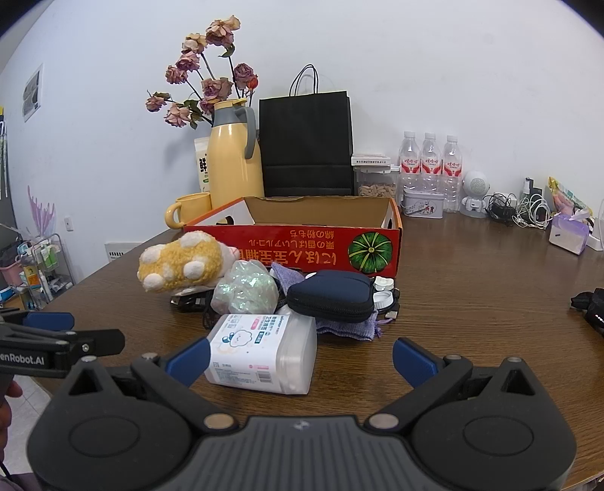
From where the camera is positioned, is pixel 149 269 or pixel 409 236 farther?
pixel 409 236

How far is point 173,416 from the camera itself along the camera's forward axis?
0.05 m

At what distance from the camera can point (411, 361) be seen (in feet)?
0.36

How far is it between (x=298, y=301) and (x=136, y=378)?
0.16 meters

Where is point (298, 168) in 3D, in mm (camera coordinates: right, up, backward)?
(-12, 281, -723)

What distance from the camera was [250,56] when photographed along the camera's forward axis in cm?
69.7

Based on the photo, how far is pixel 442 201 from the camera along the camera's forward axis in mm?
644

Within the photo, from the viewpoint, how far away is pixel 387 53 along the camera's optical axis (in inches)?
23.85

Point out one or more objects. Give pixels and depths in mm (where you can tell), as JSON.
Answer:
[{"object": "clear plastic cotton-swab box", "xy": [264, 351]}, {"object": "crinkled iridescent bag", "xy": [245, 289], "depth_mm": 251}, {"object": "yellow plush toy", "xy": [181, 263], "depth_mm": 279}, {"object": "open red cardboard box", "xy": [298, 247], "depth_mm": 384}, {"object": "lavender cloth", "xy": [347, 327]}, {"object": "navy zip pouch", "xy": [332, 300], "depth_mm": 218}]

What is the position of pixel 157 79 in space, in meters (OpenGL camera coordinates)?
(-0.561, 0.745, -0.788)

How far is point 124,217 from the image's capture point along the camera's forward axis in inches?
43.18

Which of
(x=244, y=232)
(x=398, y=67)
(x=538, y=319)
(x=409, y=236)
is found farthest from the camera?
(x=398, y=67)

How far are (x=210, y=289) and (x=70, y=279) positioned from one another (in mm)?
1875

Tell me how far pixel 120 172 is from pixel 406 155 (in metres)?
1.15

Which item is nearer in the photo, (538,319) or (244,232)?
(538,319)

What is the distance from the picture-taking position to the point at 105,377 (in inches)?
2.52

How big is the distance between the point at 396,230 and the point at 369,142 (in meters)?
0.53

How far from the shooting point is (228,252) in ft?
1.15
